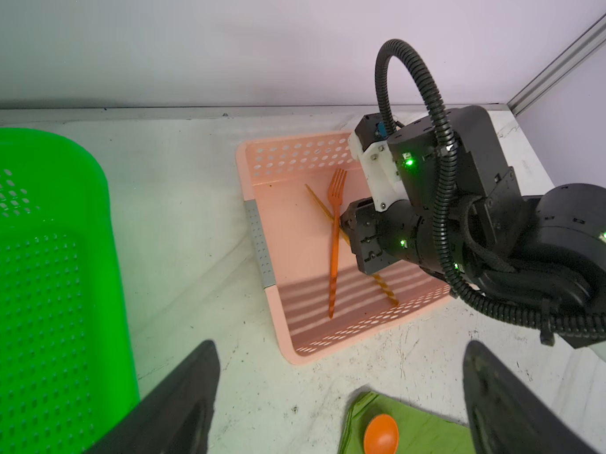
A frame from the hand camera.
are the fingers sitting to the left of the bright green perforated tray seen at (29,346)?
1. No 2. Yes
1
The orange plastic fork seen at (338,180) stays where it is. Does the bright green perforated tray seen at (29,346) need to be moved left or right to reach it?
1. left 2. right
2
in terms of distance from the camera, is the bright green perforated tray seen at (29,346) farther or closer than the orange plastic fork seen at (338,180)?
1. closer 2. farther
1
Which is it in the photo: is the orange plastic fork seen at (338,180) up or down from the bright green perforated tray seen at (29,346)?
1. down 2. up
2
